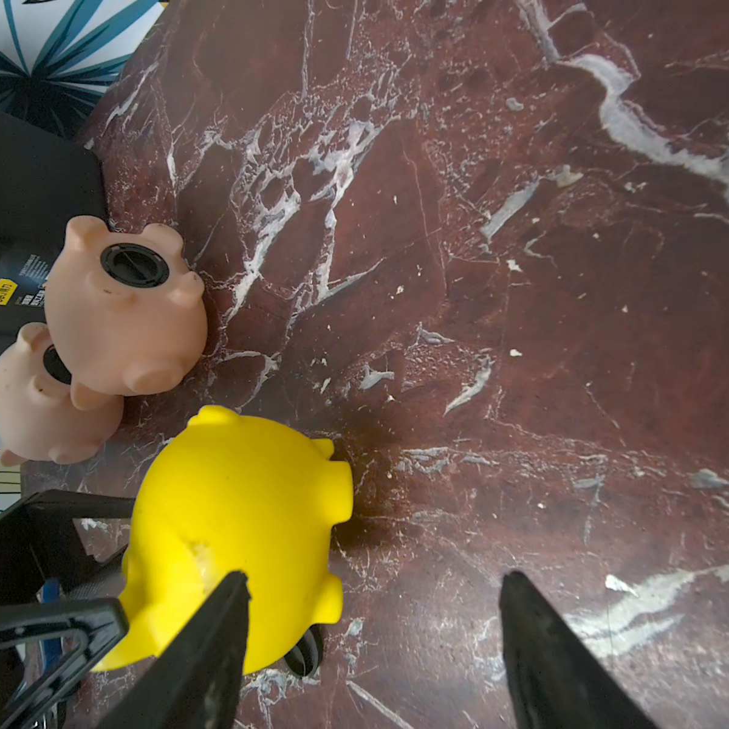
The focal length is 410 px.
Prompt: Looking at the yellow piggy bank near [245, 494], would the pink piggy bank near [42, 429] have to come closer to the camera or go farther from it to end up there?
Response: Closer

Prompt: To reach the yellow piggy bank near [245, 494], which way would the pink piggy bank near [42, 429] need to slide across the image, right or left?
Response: Right

